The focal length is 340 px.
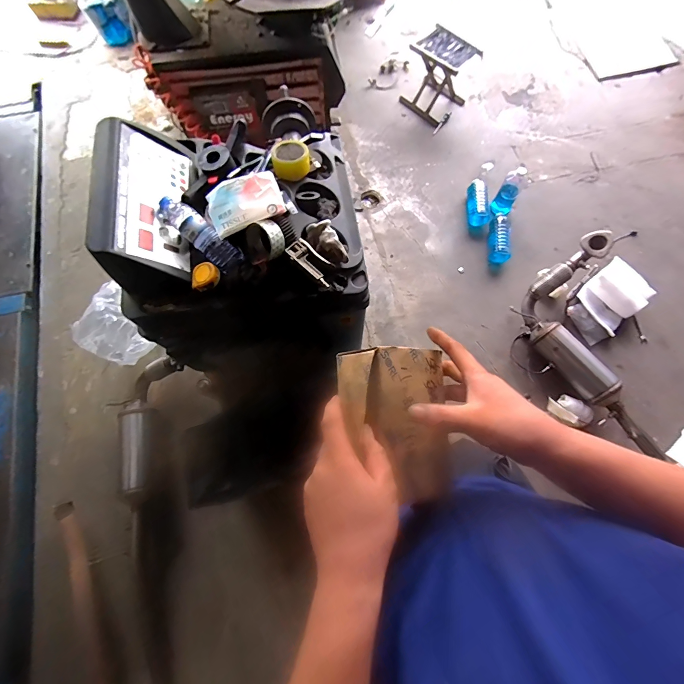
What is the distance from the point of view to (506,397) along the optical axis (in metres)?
0.352

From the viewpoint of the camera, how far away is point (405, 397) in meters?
0.389

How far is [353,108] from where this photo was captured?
194.2 centimetres

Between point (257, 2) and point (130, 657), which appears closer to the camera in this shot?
point (130, 657)

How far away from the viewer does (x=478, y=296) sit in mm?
1521

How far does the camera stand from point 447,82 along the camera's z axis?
187.7cm

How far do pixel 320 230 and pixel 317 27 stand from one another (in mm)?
1301

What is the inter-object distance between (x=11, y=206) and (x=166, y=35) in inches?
47.82

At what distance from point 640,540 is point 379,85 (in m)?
2.445

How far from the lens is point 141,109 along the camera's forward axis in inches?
80.57

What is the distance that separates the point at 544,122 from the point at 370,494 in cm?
230.5

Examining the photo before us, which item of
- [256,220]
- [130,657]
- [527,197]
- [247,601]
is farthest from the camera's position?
[527,197]

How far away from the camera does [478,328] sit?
1502 mm

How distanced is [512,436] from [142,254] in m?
0.725

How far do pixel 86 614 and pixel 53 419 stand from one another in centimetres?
72.0

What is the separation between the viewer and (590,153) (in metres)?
1.726

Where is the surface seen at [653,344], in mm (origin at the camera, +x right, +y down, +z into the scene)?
(1323, 9, 1462)

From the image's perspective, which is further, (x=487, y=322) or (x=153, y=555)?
(x=487, y=322)

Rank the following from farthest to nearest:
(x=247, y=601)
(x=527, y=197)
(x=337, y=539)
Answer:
1. (x=527, y=197)
2. (x=247, y=601)
3. (x=337, y=539)

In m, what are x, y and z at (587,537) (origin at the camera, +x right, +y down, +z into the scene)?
(0.193, 0.154, 0.271)

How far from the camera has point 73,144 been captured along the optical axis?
1989 mm

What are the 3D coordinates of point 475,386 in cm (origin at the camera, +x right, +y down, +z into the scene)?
(14.2, 4.8, 36.8)

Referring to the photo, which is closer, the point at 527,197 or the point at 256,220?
the point at 256,220
